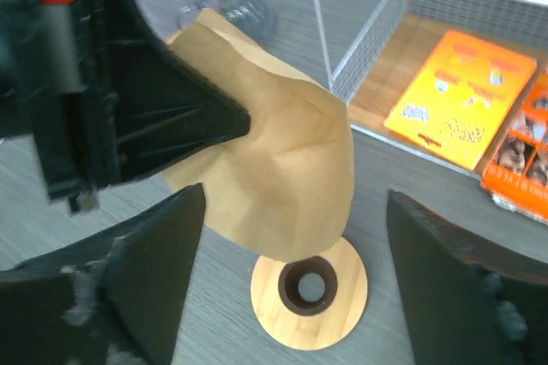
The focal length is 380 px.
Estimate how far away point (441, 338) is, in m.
0.092
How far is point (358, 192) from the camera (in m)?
0.449
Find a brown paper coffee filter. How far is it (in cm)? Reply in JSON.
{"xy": [274, 174], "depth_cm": 20.1}
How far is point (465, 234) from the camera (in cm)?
9.8
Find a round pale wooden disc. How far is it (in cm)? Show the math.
Position in the image: (305, 324)
Opposite edges: (255, 311), (367, 285)
Span in the image = √((367 - 255)² + (311 - 285)²) = 115 px
Actual span ≈ 11.6 cm
Depth = focal length × actual span / span in the image = 380 × 11.6 / 115 = 38.3 cm
